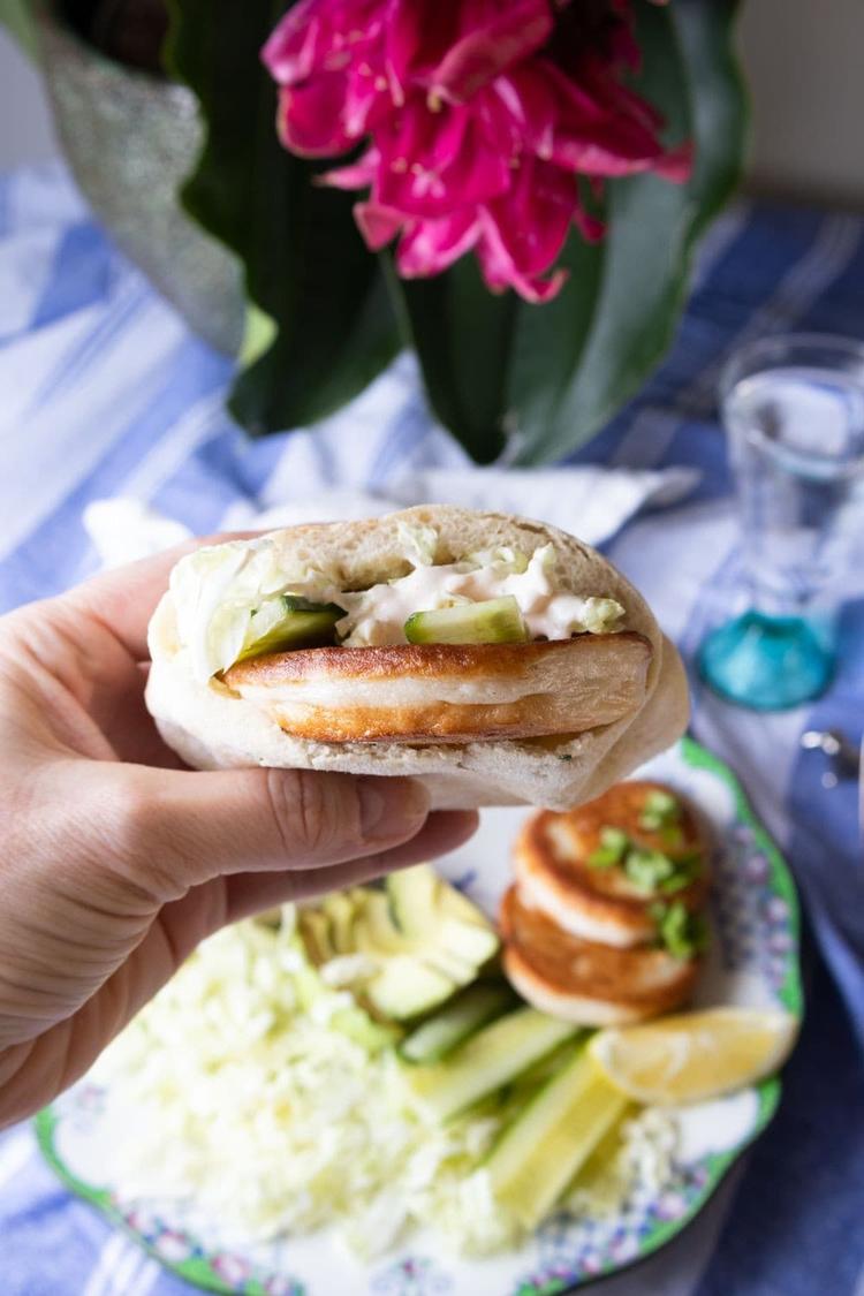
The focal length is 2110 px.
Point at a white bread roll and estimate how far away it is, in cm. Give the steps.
Pixel: (430, 758)
Edge pixels: (150, 673), (683, 684)
Span in the image = √((683 − 150)² + (684 − 673)²) = 533 px
Actual span ≈ 12.4 cm
Depth = focal length × actual span ÷ span in the image = 2110 × 12.4 ÷ 533 = 49.1 cm
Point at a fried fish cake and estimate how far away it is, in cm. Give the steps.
Pixel: (612, 881)
Edge pixels: (518, 884), (707, 842)
Span in the image = √((707 − 518)² + (884 − 842)²) = 194 px
Actual span ≈ 6.0 cm
Depth = focal length × actual span ÷ span in the image = 2110 × 6.0 ÷ 194 = 65.3 cm
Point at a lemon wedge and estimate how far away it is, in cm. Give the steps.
Pixel: (695, 1053)
Edge pixels: (599, 1066), (793, 1039)
Span in the image = √((793 − 599)² + (1066 − 1039)²) = 196 px
Actual span ≈ 5.6 cm
Depth = focal length × actual span ÷ span in the image = 2110 × 5.6 ÷ 196 = 60.3 cm
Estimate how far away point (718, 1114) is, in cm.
60.2
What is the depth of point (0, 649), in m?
0.552
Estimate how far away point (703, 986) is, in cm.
64.5
